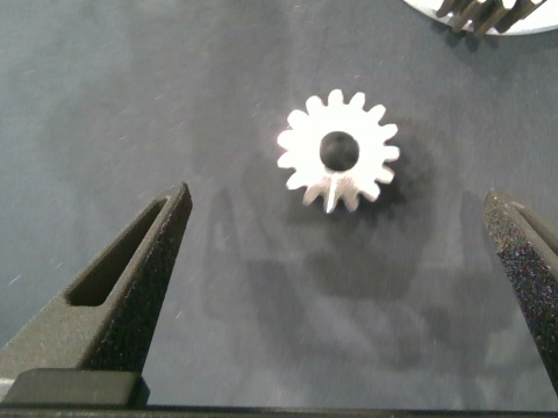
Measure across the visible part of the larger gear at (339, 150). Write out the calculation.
Actual size: about 4.0 cm
Edge pixels: (286, 150), (399, 150)
Size in the image = 399 - 286 = 113 px
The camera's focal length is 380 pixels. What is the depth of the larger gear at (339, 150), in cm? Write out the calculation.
Depth = focal length * actual size / size in the image = 380 * 4.0 / 113 = 13.5 cm
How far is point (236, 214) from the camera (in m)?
0.166
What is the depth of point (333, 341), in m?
0.168
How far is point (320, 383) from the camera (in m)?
0.170
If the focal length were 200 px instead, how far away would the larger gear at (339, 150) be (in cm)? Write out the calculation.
Depth = focal length * actual size / size in the image = 200 * 4.0 / 113 = 7.1 cm
